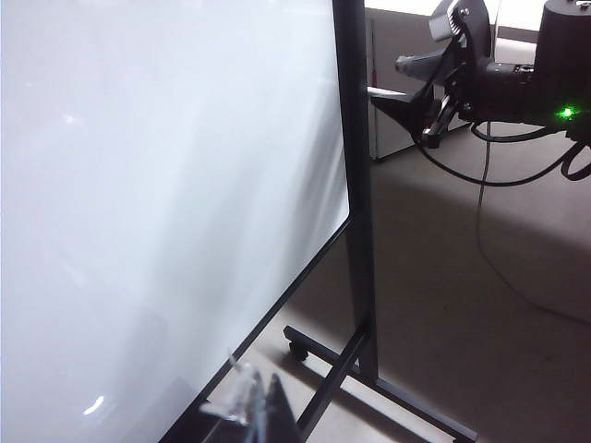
### Going 40 centimetres along the direction the fingers point: short of the whiteboard at (138, 184) still? Reply YES or NO.
NO

### what sideways move puts the gripper in line with the whiteboard at (138, 184)? Roughly is fine.
Left 11 centimetres

